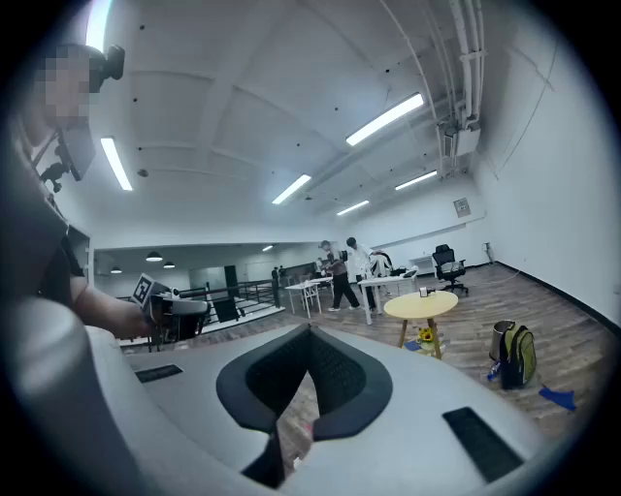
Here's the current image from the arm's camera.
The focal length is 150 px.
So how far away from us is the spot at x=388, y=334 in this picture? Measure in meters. Looks like 1.853 meters.
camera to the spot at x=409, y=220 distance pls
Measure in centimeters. 494.4 centimeters, roughly.
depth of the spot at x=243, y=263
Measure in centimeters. 813.4 centimeters, roughly.
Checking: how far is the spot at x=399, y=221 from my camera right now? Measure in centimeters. 524.5 centimeters, roughly.
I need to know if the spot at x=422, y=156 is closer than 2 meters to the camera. Nope.
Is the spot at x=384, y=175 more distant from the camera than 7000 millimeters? Nope.
